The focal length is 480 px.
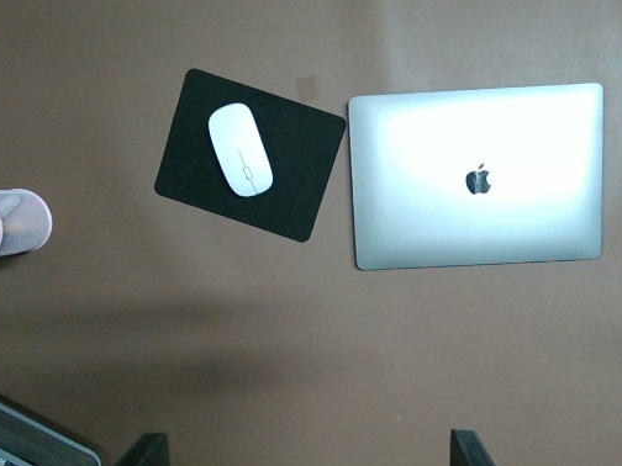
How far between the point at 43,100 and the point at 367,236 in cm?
44.5

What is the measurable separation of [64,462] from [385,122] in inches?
23.80

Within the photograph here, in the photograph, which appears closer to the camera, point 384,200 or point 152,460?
point 152,460

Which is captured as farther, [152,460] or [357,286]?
[357,286]

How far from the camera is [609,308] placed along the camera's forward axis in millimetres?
575

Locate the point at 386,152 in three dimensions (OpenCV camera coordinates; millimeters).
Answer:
(93, -98, 586)

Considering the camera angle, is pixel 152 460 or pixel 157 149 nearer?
pixel 152 460

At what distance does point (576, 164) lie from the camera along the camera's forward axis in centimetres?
56.2

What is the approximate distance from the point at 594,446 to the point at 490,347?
19.6 centimetres

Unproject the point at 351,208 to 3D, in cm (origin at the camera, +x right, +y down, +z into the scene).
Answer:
(5.1, -3.0, 60.2)

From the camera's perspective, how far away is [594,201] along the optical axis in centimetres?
56.2

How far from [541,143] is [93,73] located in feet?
1.838

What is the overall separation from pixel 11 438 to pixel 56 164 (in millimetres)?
367

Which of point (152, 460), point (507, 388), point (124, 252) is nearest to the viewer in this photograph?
point (152, 460)

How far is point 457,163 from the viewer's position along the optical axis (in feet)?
1.895

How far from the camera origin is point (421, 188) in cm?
58.4

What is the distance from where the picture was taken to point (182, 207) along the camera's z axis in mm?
626

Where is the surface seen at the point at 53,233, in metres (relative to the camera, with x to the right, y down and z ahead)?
(-0.337, 0.002, 0.648)

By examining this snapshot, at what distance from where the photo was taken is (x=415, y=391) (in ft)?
1.999

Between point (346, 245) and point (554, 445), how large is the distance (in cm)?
38.3

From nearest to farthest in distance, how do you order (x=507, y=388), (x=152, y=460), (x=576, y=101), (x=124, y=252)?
(x=152, y=460) → (x=576, y=101) → (x=507, y=388) → (x=124, y=252)

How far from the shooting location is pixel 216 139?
1.949 feet

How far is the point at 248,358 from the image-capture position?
631 mm
